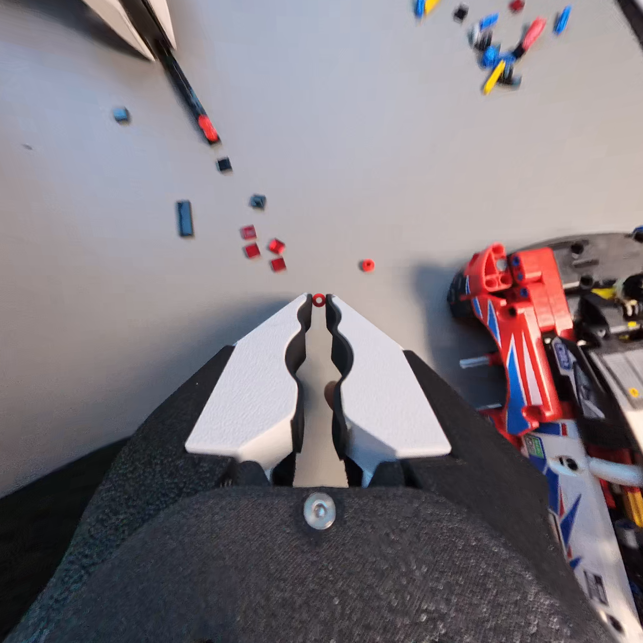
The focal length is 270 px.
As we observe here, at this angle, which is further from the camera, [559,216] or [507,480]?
[559,216]

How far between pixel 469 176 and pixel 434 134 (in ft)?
0.127

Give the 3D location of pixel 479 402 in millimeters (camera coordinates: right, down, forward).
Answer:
(99, 51, 169)

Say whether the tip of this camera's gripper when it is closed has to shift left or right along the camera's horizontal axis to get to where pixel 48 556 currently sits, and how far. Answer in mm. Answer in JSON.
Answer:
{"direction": "left", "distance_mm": 137}

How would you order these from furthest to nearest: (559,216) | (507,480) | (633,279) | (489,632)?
(559,216)
(633,279)
(507,480)
(489,632)

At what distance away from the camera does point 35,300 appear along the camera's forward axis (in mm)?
172

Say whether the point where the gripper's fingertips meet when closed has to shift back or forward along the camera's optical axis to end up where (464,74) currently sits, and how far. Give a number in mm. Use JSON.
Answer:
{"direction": "forward", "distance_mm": 41}

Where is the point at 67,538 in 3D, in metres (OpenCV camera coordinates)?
(-0.129, 0.110, 0.137)

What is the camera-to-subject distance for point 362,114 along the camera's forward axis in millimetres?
190

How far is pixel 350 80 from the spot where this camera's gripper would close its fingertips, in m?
0.163

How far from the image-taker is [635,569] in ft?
0.388

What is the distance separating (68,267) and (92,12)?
189 millimetres

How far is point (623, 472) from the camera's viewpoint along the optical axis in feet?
0.355

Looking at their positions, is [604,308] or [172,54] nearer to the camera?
[604,308]

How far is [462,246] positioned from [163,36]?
0.252m

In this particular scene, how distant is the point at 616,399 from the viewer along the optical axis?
0.107 meters

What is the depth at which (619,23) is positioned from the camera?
0.200m

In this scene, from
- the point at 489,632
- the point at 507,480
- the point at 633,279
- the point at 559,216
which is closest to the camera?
the point at 489,632

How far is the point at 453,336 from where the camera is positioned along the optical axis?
0.571 feet

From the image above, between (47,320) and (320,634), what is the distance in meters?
0.223

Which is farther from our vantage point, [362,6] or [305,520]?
[362,6]

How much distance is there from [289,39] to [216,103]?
0.236 ft

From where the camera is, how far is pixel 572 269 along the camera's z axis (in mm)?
131

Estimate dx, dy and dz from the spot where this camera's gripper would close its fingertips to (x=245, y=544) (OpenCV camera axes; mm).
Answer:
(-13, 52, -107)

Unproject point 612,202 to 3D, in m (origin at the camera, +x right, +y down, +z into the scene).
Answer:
(0.200, -0.082, 0.185)

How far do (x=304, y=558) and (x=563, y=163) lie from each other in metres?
0.268

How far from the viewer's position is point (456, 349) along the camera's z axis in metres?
0.173
